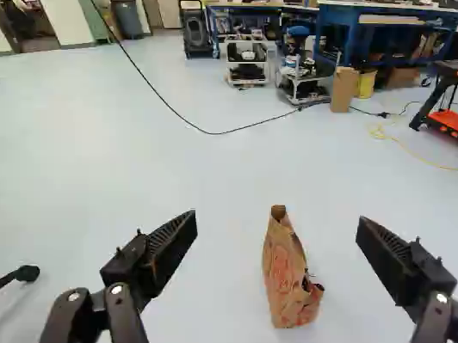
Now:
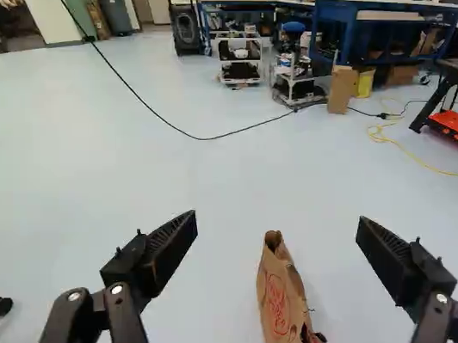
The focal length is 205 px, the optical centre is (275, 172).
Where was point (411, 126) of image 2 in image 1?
[410, 125]
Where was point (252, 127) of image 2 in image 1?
[259, 124]
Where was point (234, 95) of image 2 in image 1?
[241, 95]
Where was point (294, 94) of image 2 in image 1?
[299, 93]
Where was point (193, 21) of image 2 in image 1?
[202, 25]
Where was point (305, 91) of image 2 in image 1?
[308, 91]
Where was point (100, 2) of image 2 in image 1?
[113, 6]
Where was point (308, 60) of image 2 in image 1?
[312, 62]
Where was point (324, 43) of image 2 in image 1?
[327, 46]
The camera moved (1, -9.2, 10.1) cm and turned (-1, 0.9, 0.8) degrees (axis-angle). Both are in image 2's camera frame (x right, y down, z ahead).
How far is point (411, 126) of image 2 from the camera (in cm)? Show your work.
In image 1: (410, 125)
Lens distortion: small
Without the rotation = (410, 125) rotated by (1, -0.9, -0.8) degrees = (405, 120)
Parallax in x = 405 − 411 = -6 px, too small to triangulate
Estimated depth ≈ 206.2 cm
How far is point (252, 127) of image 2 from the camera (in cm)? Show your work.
In image 1: (259, 124)
Lens distortion: small
Without the rotation = (259, 124) rotated by (1, -0.9, -0.8) degrees = (255, 120)
Parallax in y = 120 − 127 = -7 px, too small to triangulate
Estimated depth ≈ 199.5 cm
